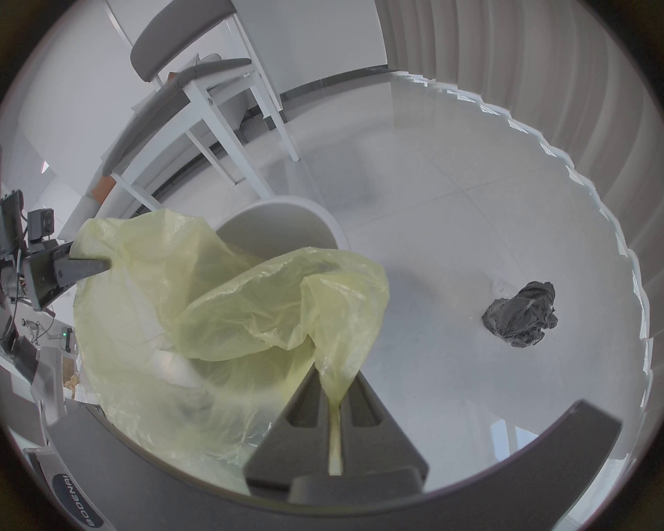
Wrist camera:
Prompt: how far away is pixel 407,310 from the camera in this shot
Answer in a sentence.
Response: From the lens, pixel 407,310 is about 0.340 m away.

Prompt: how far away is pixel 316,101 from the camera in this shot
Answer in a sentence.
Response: From the lens, pixel 316,101 is about 1.105 m away.

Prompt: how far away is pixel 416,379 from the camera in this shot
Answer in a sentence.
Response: From the lens, pixel 416,379 is about 0.277 m away.

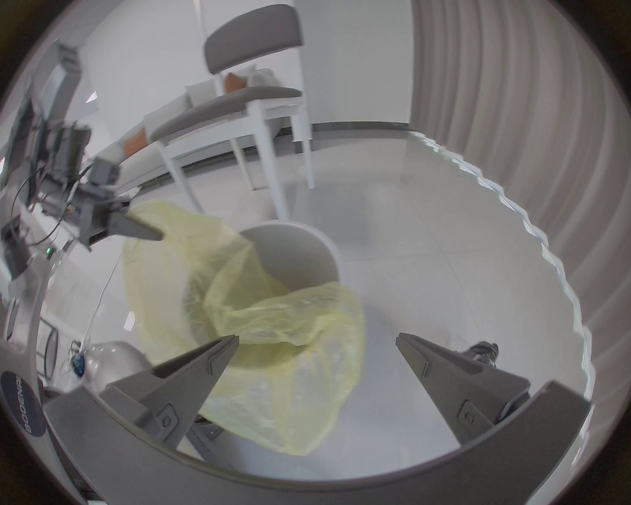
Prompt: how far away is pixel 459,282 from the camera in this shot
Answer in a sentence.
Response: From the lens, pixel 459,282 is about 0.393 m away.

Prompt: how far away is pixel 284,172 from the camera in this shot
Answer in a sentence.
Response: From the lens, pixel 284,172 is about 0.958 m away.

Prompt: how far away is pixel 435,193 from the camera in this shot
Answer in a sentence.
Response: From the lens, pixel 435,193 is about 0.678 m away.

